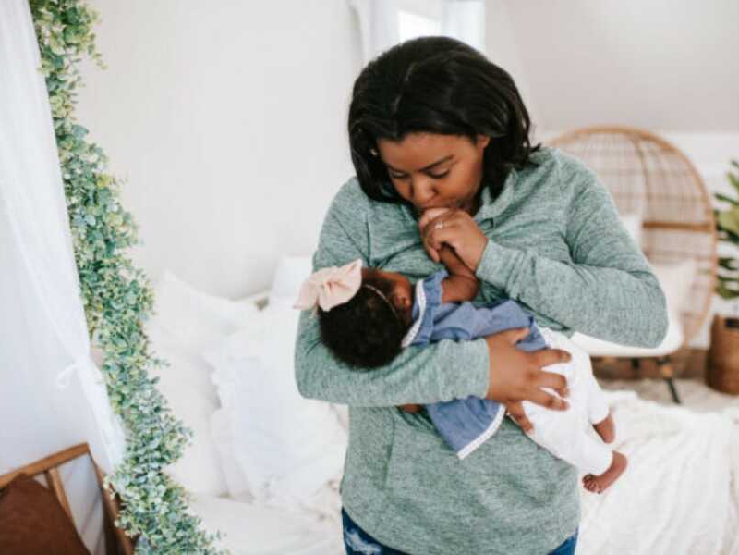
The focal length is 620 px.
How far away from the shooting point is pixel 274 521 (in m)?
1.51

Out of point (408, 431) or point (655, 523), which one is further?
point (655, 523)

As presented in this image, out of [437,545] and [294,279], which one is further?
[294,279]

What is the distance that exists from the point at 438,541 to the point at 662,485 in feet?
3.61

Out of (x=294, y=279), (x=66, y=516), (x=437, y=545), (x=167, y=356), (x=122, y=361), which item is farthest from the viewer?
(x=294, y=279)

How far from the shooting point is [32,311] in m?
1.10

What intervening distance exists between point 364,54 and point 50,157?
68.9 inches

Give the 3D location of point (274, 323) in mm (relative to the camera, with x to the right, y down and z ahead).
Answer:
(-276, 133, 1822)

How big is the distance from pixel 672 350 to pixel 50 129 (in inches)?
113

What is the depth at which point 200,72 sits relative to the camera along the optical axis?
195cm

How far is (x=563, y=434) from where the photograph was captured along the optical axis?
2.79 ft

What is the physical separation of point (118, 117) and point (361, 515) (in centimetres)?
130

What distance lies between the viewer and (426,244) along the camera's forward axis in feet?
2.90

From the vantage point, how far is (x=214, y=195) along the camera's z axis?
79.4 inches

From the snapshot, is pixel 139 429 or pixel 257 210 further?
pixel 257 210

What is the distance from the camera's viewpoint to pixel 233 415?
1.69m

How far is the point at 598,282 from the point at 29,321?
95 cm

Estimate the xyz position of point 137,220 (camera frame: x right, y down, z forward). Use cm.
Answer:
(-65, -16, 177)

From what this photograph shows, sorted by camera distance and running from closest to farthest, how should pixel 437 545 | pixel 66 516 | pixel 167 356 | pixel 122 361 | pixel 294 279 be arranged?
1. pixel 437 545
2. pixel 122 361
3. pixel 66 516
4. pixel 167 356
5. pixel 294 279

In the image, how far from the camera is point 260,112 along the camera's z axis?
2182mm

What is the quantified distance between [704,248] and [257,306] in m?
2.85

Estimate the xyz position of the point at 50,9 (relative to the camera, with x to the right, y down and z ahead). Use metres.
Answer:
(-0.47, -0.40, 0.93)

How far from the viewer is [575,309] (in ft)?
2.61
